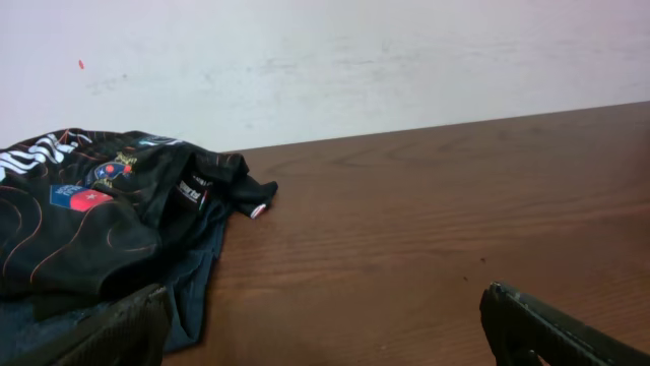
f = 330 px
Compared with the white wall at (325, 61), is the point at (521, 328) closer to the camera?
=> Yes
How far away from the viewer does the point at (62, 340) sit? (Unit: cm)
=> The point at (62, 340) sits about 6.2 cm away.
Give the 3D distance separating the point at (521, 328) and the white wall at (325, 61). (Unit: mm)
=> approx 559 mm
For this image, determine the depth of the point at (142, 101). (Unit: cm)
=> Close to 53.8 cm.
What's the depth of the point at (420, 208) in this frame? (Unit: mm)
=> The point at (420, 208) sits about 436 mm away.
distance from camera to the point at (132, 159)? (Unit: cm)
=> Its depth is about 30.4 cm.
